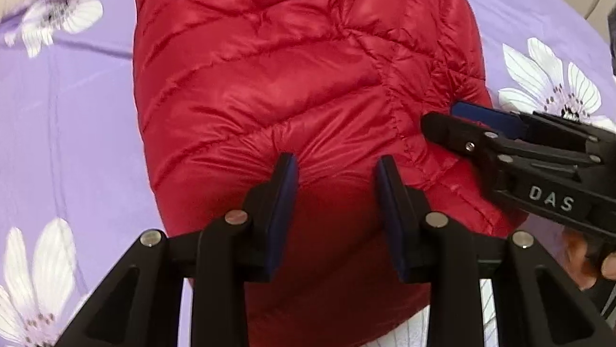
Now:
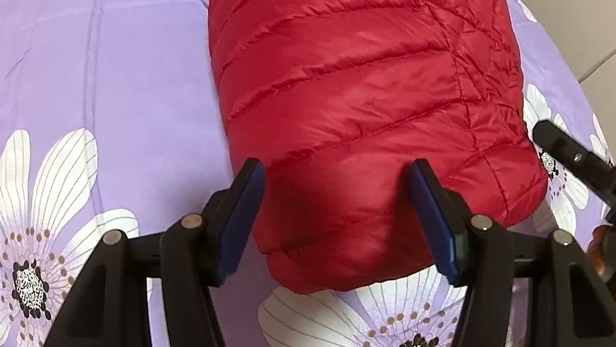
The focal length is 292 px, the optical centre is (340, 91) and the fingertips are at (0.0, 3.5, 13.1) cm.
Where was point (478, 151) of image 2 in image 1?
[428, 181]
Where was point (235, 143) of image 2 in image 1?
[163, 212]
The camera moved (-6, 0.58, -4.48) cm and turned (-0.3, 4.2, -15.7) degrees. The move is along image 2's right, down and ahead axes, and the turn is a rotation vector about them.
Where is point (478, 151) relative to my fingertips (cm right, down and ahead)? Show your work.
Match in image 1: (428, 181)
Lens distortion: too large to triangulate
Estimated depth: about 13.7 cm
Right of the camera: about 7.1 cm
Down from the camera: about 3.1 cm
Offset = (right, down, depth) - fingertips = (7.1, 3.1, 13.7) - (0.0, 3.5, 13.1) = (7.1, -0.4, 0.6) cm
Would the fingertips close on that exact spot? no
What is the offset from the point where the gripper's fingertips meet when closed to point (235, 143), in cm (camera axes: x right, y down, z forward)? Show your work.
Match in image 1: (163, 212)
Lens distortion: too large to triangulate
Estimated depth: about 15.9 cm
Right of the camera: about -6.1 cm
Down from the camera: about 3.0 cm
Offset = (right, down, depth) - fingertips = (-6.1, 3.0, 15.9) - (0.0, 3.5, 13.1) = (-6.1, -0.5, 2.8) cm
Would the fingertips close on that exact spot? no
